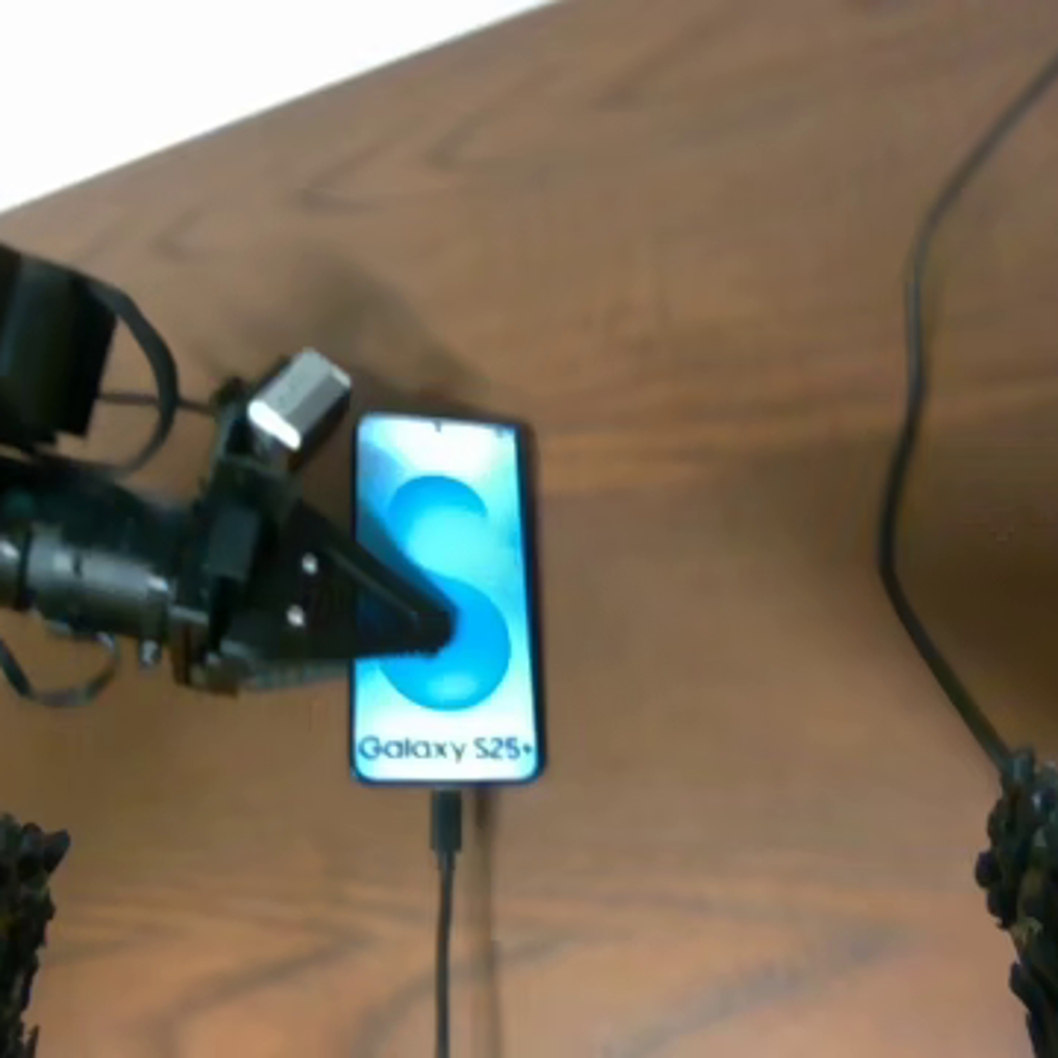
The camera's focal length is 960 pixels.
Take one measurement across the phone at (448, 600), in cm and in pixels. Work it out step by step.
Actual size ≈ 15.6 cm
Edges: (448, 418), (448, 783)
Size in the image = 783 − 418 = 365 px
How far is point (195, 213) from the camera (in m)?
0.635
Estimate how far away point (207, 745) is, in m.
0.444
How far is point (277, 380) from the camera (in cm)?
37.9
